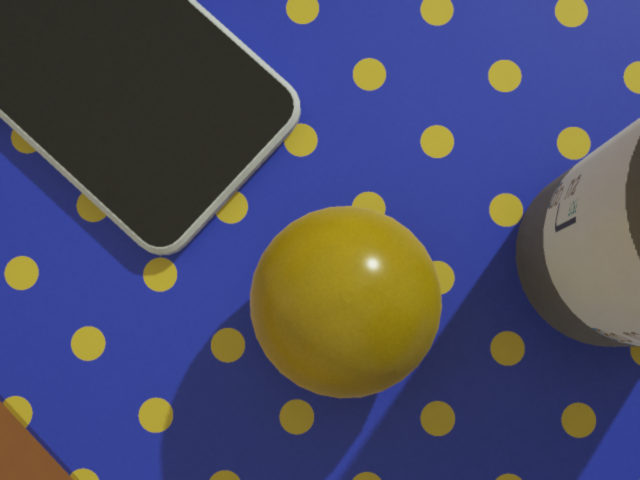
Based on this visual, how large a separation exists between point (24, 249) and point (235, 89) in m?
0.087

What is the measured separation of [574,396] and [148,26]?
0.604 feet

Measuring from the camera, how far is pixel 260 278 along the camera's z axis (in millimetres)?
276

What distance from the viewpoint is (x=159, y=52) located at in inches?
12.47

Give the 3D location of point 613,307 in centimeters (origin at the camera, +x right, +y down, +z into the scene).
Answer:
(7.2, 1.7, 23.8)

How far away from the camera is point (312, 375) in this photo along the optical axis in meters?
0.269

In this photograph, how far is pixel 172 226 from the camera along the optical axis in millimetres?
310

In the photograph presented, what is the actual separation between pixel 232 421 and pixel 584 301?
0.394 feet

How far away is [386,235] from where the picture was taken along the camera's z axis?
0.270m

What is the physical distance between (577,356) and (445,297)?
0.047 metres

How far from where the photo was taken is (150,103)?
315mm

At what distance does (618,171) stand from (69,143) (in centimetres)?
17.9

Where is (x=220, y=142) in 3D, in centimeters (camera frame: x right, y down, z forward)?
(-3.2, -3.2, 31.3)

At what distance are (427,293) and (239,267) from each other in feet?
0.241

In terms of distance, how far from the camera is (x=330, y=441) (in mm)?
311

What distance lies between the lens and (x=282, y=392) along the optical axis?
1.025 ft

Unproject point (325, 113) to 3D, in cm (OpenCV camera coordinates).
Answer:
(0.2, -4.2, 32.3)

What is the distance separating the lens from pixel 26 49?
0.317 m
